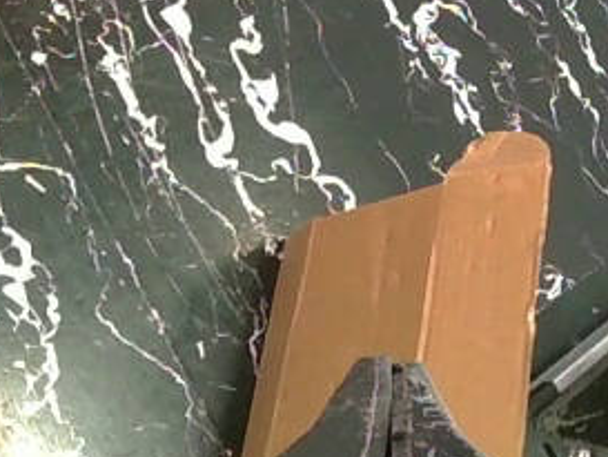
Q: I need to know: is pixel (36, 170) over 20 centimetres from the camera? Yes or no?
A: yes
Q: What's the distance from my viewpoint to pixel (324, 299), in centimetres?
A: Its depth is about 40.6 centimetres.
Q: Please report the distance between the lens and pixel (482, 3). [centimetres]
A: About 60.3 centimetres from the camera.
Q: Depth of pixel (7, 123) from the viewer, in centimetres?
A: Maybe 43.6 centimetres.
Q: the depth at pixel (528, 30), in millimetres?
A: About 620 millimetres.
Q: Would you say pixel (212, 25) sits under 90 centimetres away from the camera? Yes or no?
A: yes
